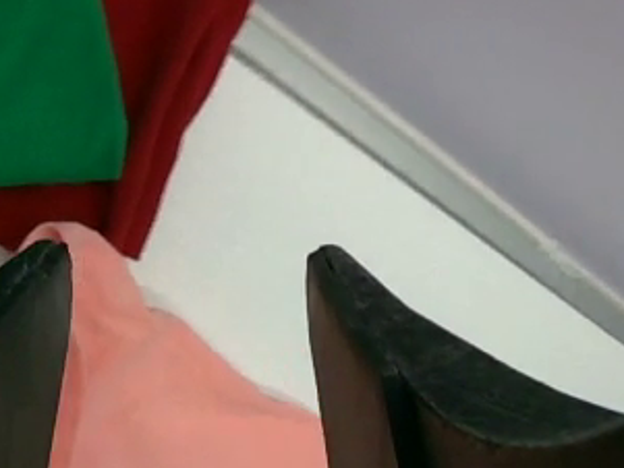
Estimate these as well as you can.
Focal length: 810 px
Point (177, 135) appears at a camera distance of 379mm.
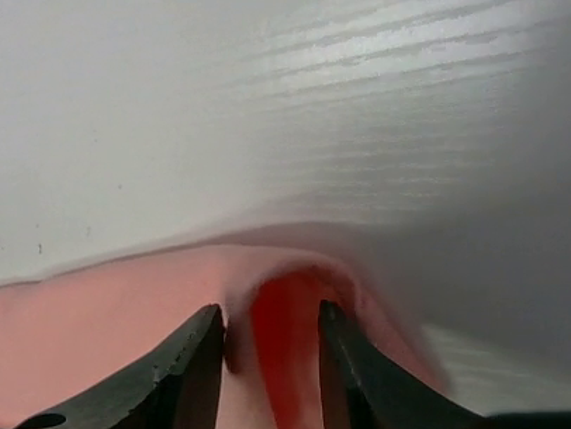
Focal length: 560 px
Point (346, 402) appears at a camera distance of 83mm.
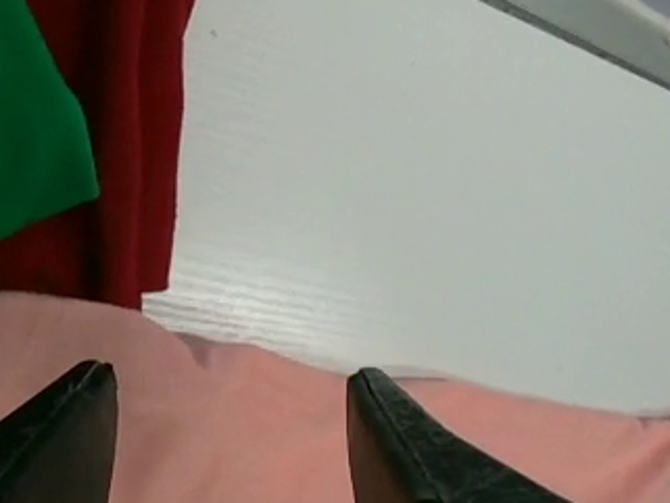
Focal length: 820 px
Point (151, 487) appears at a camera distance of 253mm.
